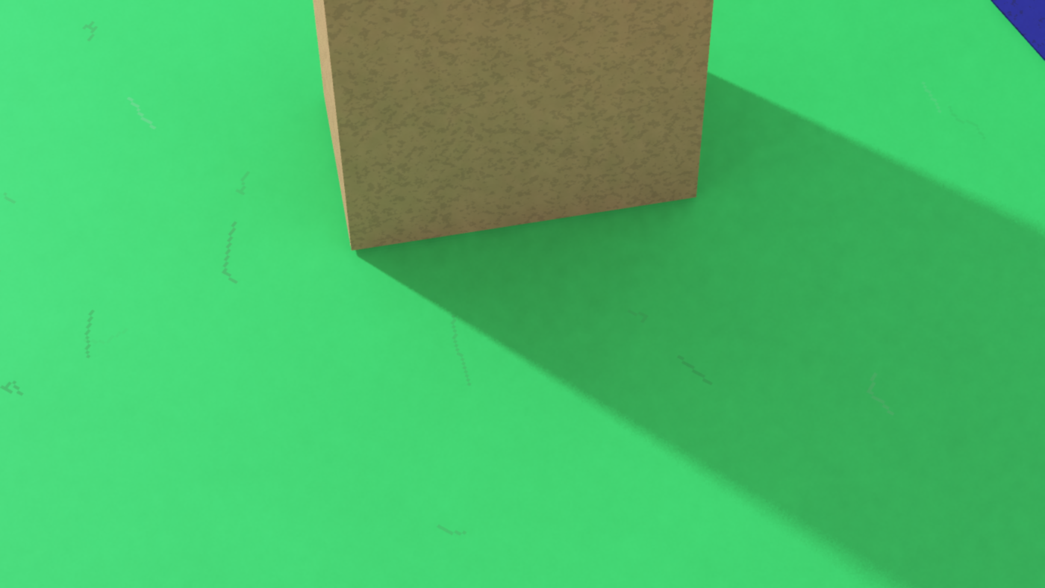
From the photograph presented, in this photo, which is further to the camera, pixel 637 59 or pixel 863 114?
pixel 863 114

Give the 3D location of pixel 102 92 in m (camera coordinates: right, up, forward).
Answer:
(-0.092, 0.044, 0.582)

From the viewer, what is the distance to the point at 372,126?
20.57 inches

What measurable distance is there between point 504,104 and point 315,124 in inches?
2.64

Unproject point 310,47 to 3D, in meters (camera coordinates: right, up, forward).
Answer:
(-0.047, 0.055, 0.588)

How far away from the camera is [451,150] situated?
53.4cm

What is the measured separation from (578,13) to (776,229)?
8.2cm

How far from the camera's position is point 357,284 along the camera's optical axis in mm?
555

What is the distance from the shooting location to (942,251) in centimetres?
55.8

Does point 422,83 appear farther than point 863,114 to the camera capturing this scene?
No

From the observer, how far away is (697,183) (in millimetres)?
568

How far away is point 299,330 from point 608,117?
0.256 ft

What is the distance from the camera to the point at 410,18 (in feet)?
1.627

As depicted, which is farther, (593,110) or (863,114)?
(863,114)

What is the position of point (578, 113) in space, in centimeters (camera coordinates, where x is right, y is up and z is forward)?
(1.1, 3.6, 53.2)

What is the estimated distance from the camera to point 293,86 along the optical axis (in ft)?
1.910

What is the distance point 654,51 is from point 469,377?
0.078 meters

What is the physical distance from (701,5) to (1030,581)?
12.9 centimetres

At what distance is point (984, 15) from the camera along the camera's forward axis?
592 millimetres

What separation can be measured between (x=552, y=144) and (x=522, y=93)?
20mm

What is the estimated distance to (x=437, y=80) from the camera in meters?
0.514
